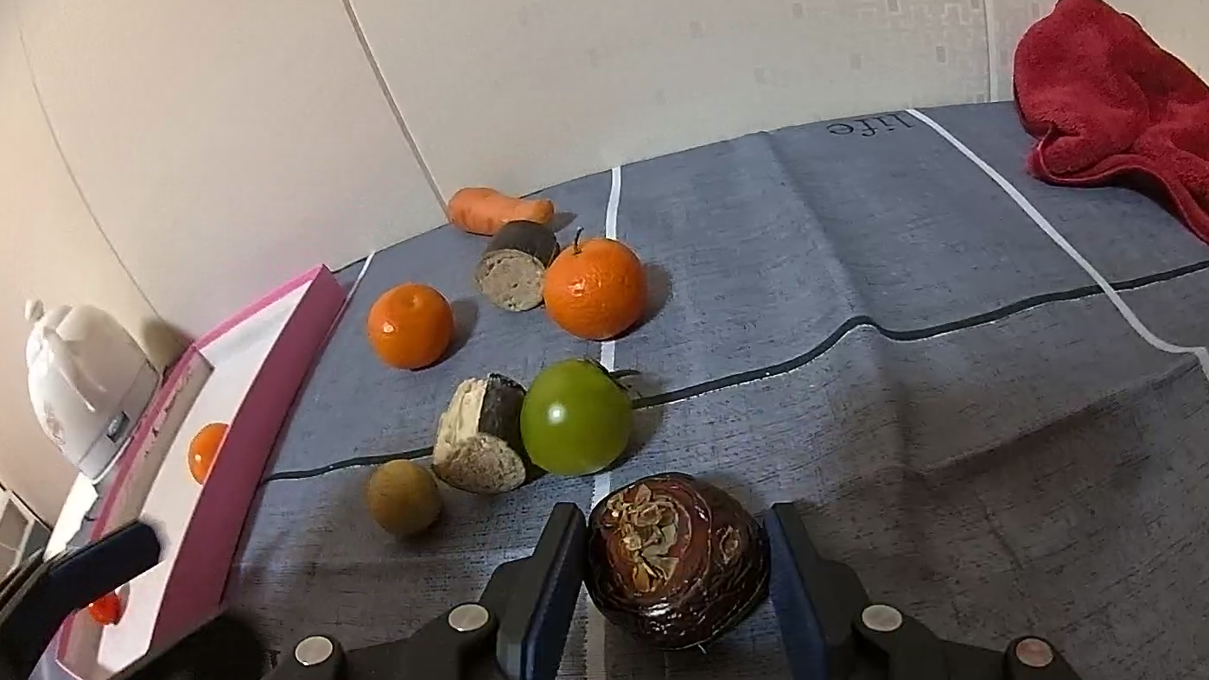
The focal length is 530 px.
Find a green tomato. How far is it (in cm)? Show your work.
Position in the image: (576, 412)
Edges: (575, 359), (575, 475)
Apparent size = 475 − 359 = 116 px
Physical size ≈ 3.3 cm
Depth = focal length × physical size / apparent size = 530 × 3.3 / 116 = 15.1 cm
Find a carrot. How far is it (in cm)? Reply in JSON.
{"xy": [480, 209], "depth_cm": 29.3}
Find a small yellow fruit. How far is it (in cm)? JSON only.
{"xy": [404, 494], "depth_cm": 14.8}
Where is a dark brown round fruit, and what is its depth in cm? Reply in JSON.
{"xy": [677, 556], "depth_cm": 10.6}
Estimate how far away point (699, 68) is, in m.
0.284
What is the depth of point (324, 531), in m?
0.170
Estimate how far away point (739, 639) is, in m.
0.113
